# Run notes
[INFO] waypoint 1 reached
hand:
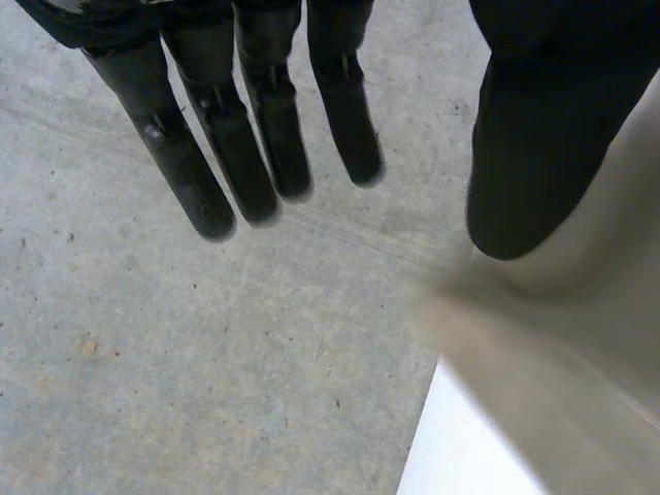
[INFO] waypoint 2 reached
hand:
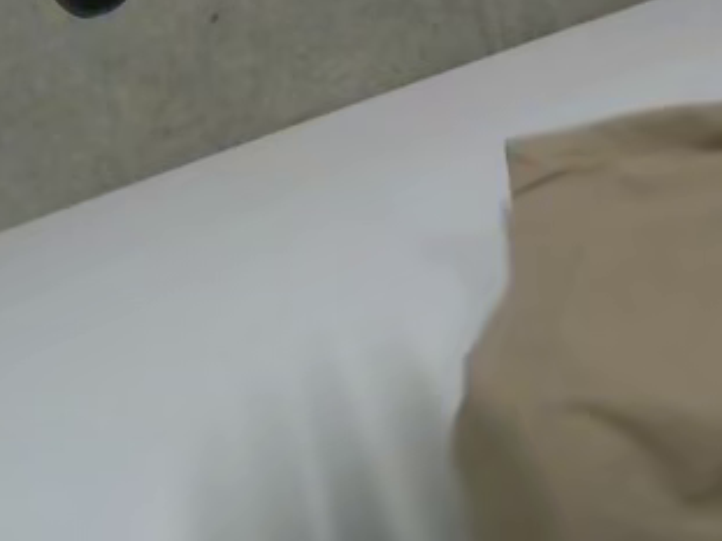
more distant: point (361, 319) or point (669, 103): point (669, 103)
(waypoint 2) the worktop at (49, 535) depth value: 15.2 in
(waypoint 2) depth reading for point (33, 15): 26.6 in
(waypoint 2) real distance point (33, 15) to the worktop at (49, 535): 16.8 in
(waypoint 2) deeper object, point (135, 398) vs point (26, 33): point (26, 33)
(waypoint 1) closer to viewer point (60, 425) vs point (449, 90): point (60, 425)
